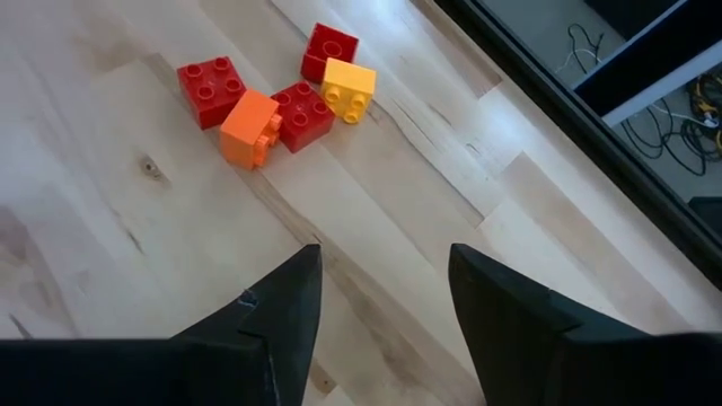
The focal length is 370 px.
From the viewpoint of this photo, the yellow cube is 9 inches away.
